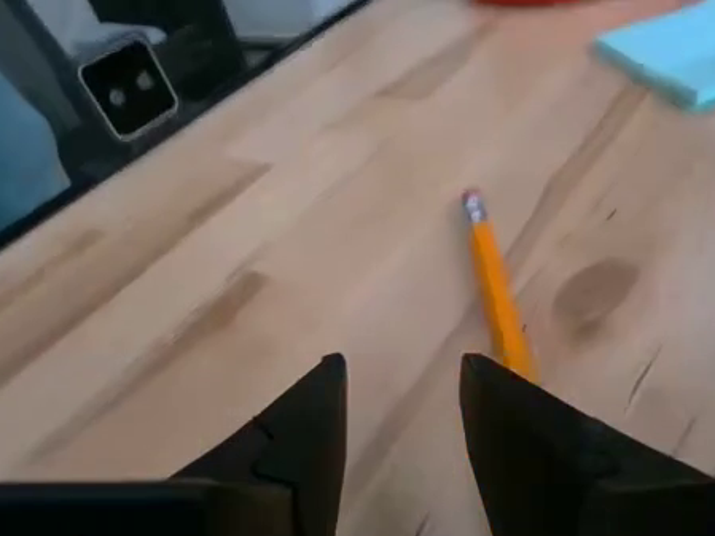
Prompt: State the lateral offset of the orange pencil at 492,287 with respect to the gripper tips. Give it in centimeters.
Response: 2.7 cm right.

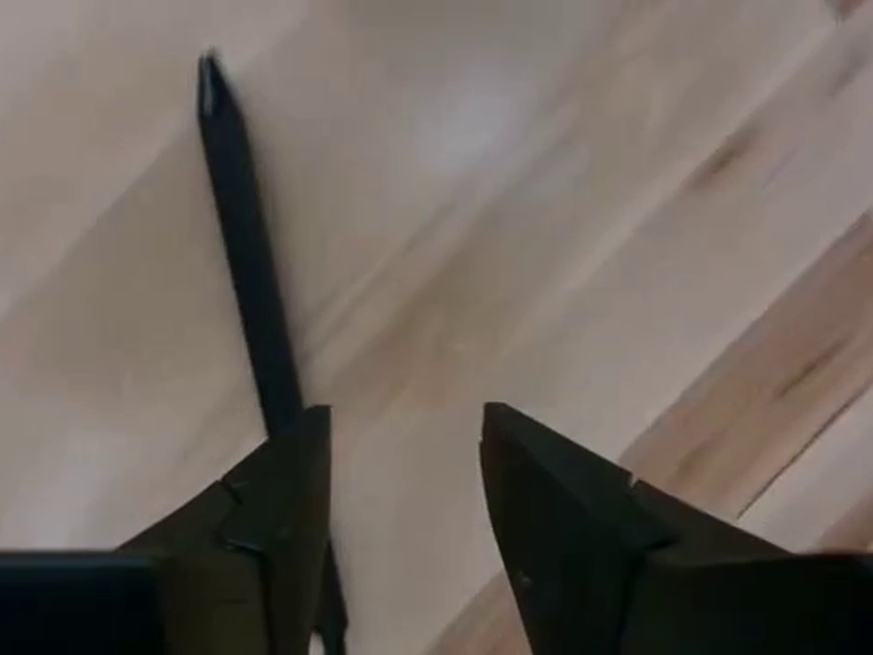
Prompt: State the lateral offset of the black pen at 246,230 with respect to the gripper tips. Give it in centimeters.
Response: 3.6 cm left.

